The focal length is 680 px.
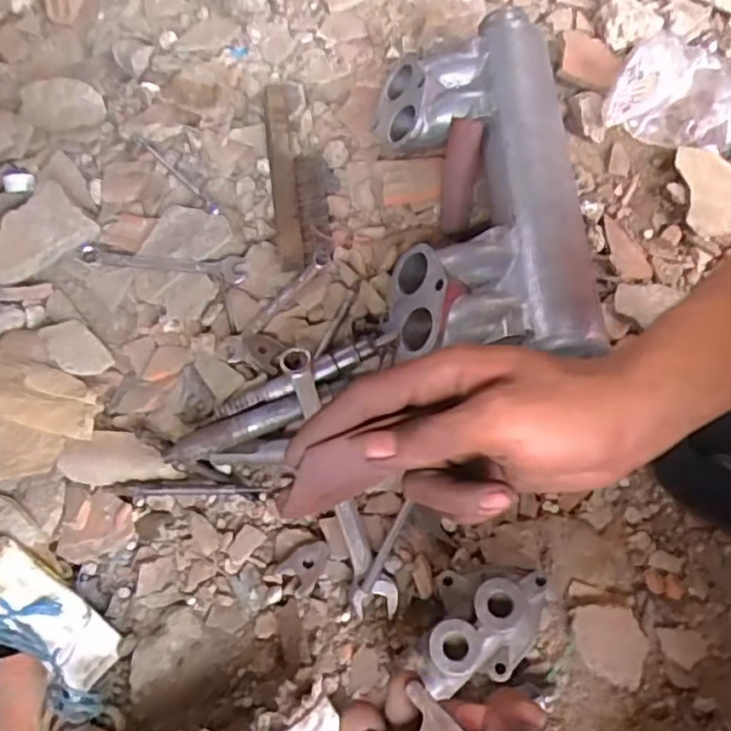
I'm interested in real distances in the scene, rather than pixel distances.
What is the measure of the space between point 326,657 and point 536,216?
1.210ft

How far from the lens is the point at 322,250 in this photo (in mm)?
600

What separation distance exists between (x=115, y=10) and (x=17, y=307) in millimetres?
434

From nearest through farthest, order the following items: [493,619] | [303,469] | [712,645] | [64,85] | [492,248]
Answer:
1. [303,469]
2. [493,619]
3. [712,645]
4. [492,248]
5. [64,85]

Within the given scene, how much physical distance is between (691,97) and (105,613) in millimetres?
702

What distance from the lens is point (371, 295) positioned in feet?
1.907

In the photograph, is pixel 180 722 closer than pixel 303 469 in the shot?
No

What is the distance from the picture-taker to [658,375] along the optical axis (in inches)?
11.22

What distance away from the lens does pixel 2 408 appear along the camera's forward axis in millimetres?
526

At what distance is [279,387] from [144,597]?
0.180 meters

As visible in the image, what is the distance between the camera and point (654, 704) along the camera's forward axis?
0.443 m

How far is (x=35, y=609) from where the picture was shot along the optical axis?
1.495 ft

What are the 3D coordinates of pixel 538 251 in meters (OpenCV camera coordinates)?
(0.136, -0.089, 0.525)

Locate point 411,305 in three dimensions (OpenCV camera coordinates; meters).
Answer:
(0.037, -0.049, 0.550)

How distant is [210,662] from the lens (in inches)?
18.34

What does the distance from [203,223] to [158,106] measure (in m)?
0.195

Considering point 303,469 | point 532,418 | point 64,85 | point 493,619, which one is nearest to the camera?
point 532,418

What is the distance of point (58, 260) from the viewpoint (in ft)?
2.056

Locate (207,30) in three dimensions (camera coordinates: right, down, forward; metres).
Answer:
(-0.181, -0.386, 0.781)

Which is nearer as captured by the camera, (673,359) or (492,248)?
(673,359)

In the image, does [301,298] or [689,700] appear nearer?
[689,700]

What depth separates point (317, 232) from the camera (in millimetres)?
595

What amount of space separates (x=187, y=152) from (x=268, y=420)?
1.044 feet
